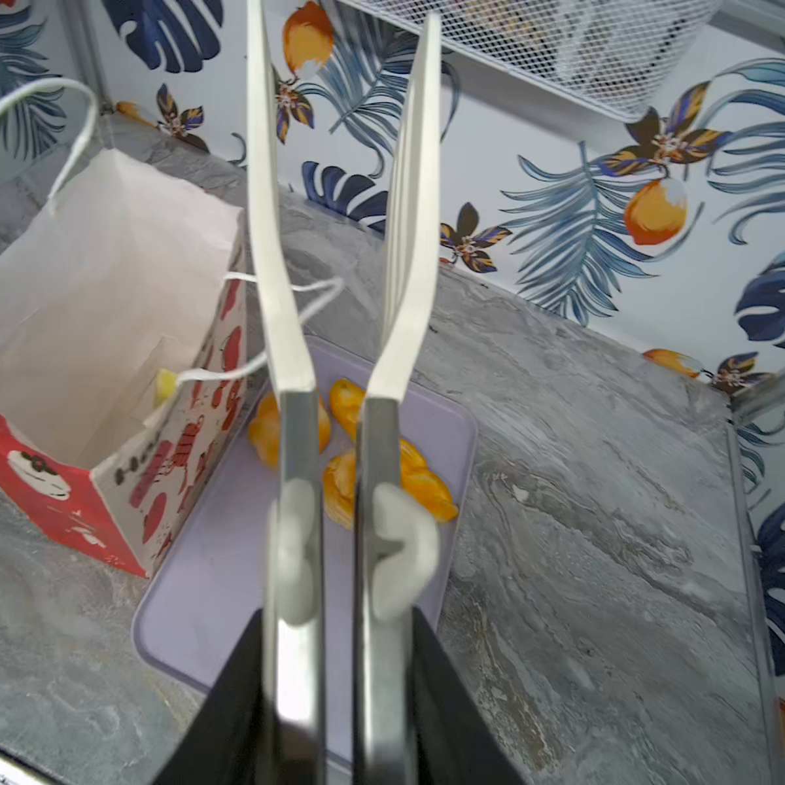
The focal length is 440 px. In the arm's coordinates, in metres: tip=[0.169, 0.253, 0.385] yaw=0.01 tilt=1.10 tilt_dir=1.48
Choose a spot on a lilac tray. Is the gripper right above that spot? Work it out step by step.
Lilac tray: pixel (201, 600)
Spot straight below the gripper: (365, 638)
Gap right in the picture ~ -0.075 m
Gap up in the picture ~ 0.076 m
Picture right, in the arm's axes = (cos(yaw), sin(yaw)) = (cos(0.01), sin(0.01)) = (1.000, 0.010)
Picture up, in the arm's axes = (-sin(yaw), cos(yaw)) = (-0.010, 1.000)
Move = gap right * picture right + gap up * picture up = -0.075 * (1.000, 0.010) + 0.076 * (-0.010, 1.000) = (-0.076, 0.075) m
Target = tip + move = (0.169, 0.253) + (-0.076, 0.075) = (0.093, 0.328) m
Distance to move = sqrt((-0.076)**2 + 0.075**2) = 0.107 m
Lined up (within 0.02 m)? 0.107 >= 0.02, so no
